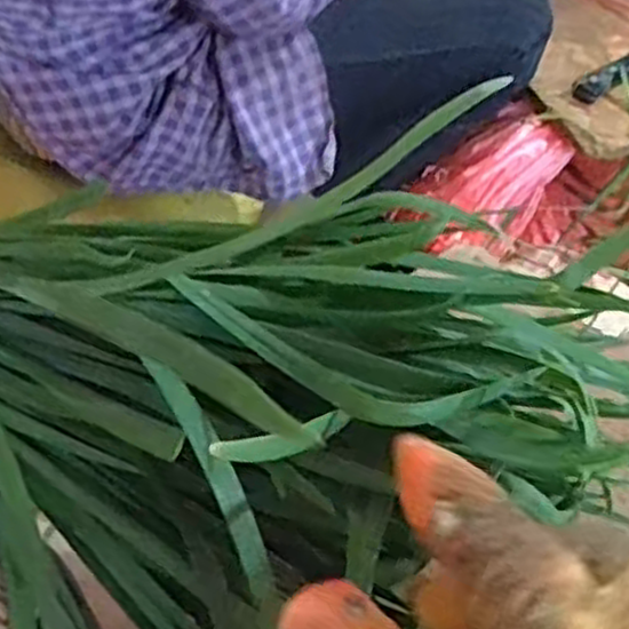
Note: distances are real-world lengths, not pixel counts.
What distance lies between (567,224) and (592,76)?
0.162 m

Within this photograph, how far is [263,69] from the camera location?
0.821 metres

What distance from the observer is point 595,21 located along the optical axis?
1048mm

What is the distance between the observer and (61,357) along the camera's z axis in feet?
1.128

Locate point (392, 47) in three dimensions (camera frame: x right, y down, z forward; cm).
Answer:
(7.7, -26.4, 87.5)

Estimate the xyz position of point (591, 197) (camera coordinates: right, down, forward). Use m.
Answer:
(0.303, -0.128, 0.961)

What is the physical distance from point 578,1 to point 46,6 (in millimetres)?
664

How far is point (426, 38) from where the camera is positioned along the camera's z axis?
878 millimetres

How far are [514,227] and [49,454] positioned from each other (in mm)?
698

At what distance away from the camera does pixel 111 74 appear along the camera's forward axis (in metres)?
0.799

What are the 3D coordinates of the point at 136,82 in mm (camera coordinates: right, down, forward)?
(-163, -211, 803)

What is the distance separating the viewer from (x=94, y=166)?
2.751 feet

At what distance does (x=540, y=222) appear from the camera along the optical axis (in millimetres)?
992

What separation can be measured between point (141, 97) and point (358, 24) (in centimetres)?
22.8

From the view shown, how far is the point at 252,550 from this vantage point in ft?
0.847

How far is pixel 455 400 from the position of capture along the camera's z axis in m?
0.237

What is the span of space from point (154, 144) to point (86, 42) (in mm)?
108

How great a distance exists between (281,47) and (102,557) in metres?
0.582
